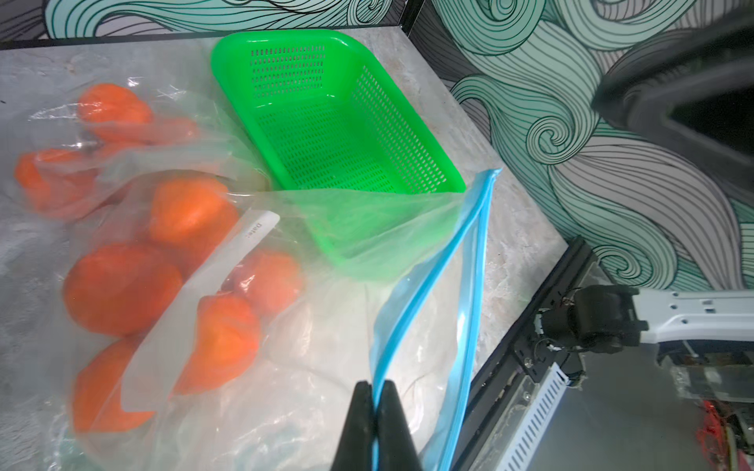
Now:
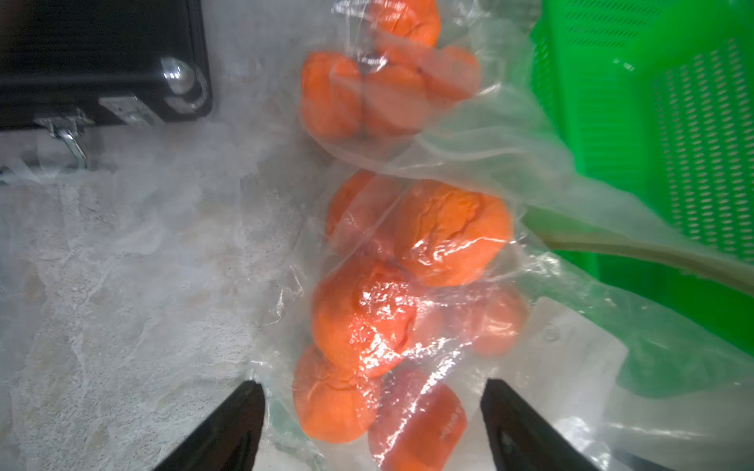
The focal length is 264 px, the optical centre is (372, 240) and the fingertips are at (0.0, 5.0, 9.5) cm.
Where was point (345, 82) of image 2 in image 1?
[59, 164]
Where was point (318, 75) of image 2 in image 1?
[29, 168]
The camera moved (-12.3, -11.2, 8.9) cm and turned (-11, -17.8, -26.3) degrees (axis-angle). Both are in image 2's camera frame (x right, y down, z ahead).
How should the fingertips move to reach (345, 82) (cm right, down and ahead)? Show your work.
In image 1: (59, 164)
Lens distortion: small
Corrected for the turn = (59, 164) rotated by (11, 17.8, 26.3) degrees = (245, 32)
Shift in x = 245 - 345 = -100 px
Pixels from centre = 245 - 372 = -127 px
Depth = (focal length * move right - pixels from centre * move ahead) / shift = (264 * (-12.3) - (-127) * 8.9) / (-100) = (-3247.2 - (-1130.3)) / (-100) = -2116.9 / (-100) = 21.2 cm
Right of the camera ~ -2.1 cm
Down from the camera ~ -11.9 cm
From the fingertips = (right, down, depth) - fingertips = (-2.1, -11.9, 21.2) - (0.0, 5.0, 9.5) = (-2.1, -16.9, 11.7) cm
Between the fingers? no
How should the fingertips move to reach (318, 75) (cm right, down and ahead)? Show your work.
In image 1: (29, 168)
Lens distortion: small
Corrected for the turn = (29, 168) rotated by (11, 17.8, 26.3) degrees = (226, 29)
Shift in x = 226 - 318 = -92 px
Pixels from centre = 226 - 372 = -146 px
Depth = (focal length * move right - pixels from centre * move ahead) / shift = (264 * (-12.3) - (-146) * 8.9) / (-92) = (-3247.2 - (-1299.4)) / (-92) = -1947.8 / (-92) = 21.2 cm
Right of the camera ~ -4.4 cm
Down from the camera ~ -12.4 cm
From the fingertips = (right, down, depth) - fingertips = (-4.4, -12.4, 21.2) - (0.0, 5.0, 9.5) = (-4.4, -17.4, 11.7) cm
Between the fingers? no
